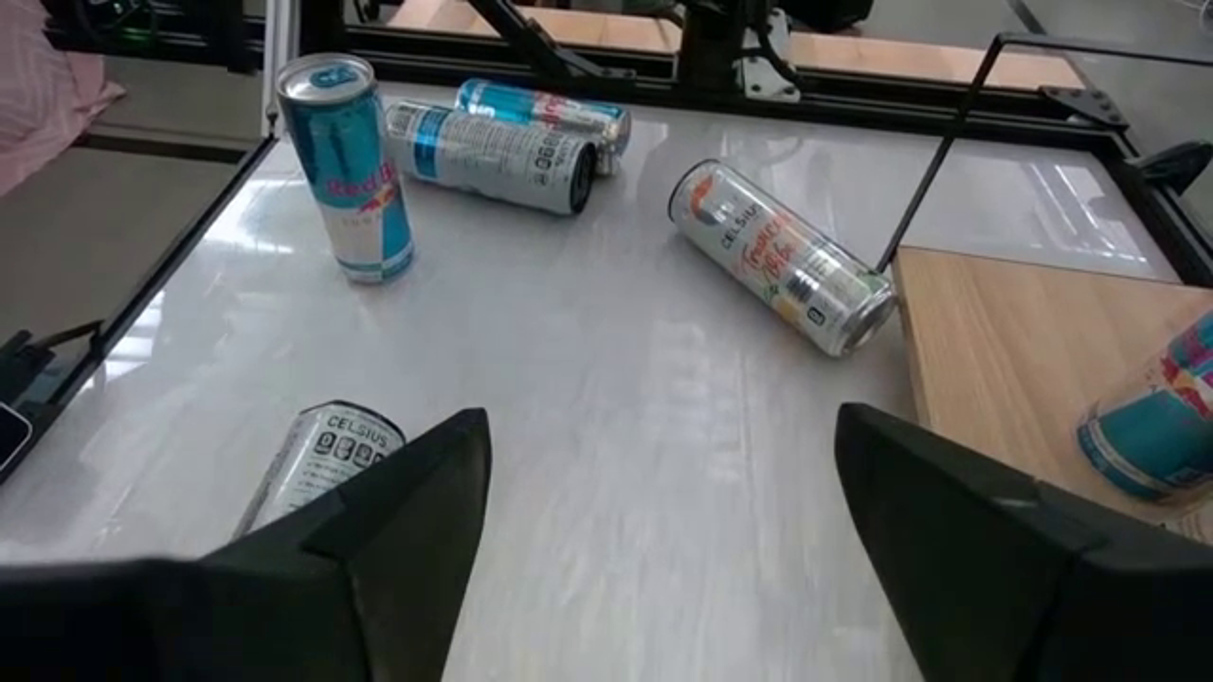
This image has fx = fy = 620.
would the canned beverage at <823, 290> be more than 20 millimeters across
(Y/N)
Y.
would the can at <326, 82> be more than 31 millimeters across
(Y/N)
Y.
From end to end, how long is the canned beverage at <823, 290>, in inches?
6.3 inches.
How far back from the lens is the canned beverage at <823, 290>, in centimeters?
36.3 centimeters.
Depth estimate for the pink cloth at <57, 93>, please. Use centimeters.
185.3 centimeters.
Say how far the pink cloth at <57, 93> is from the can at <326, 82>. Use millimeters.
2230 millimeters.
